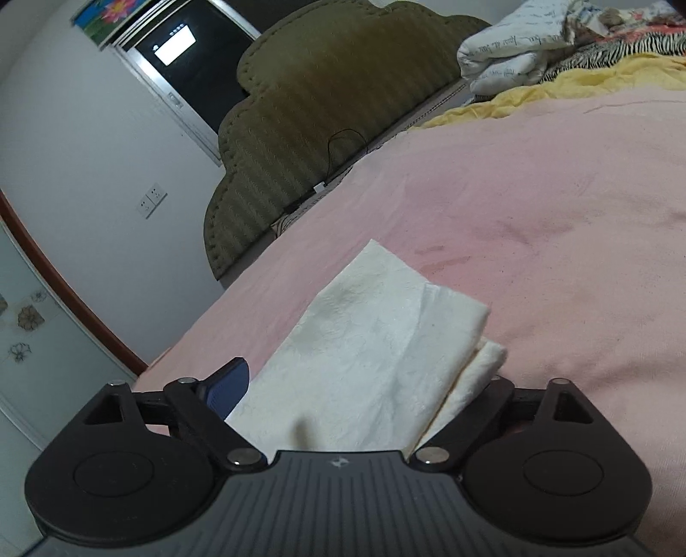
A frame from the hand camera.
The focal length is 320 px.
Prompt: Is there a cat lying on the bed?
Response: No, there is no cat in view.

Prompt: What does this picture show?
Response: A tilted view of a bedroom, with a folded white cloth or tissue near a black gripper, over a bed with pink bedding.

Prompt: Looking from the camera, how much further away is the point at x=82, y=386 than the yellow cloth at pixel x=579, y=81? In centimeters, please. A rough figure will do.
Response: 88 cm

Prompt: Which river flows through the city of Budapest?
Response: The Danube

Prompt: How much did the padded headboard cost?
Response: The photo can't show what the headboard cost.

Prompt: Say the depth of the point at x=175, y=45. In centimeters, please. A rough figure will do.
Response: 109 cm

